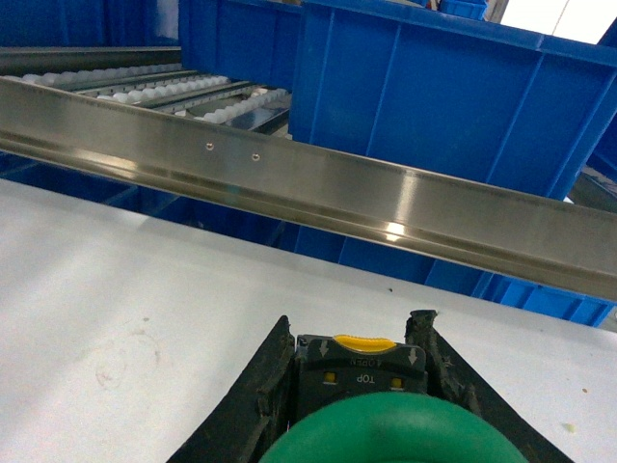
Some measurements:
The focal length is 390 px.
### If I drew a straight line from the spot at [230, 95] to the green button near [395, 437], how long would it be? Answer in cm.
84.4 centimetres

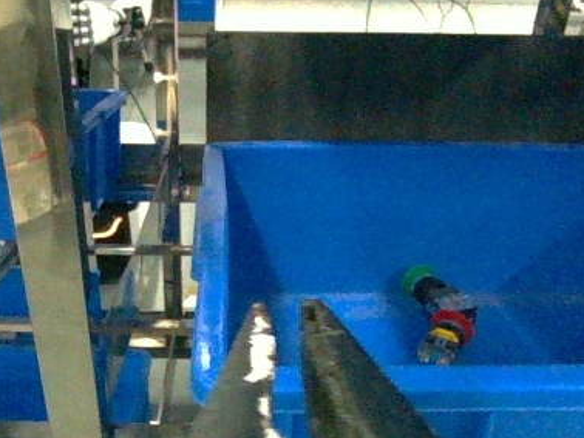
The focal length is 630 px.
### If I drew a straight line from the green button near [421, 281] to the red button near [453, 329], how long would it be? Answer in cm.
8.4 centimetres

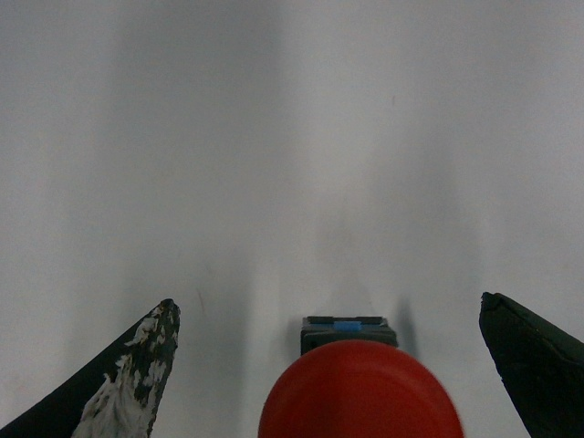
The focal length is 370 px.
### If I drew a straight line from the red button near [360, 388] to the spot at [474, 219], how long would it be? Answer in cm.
9.5 centimetres

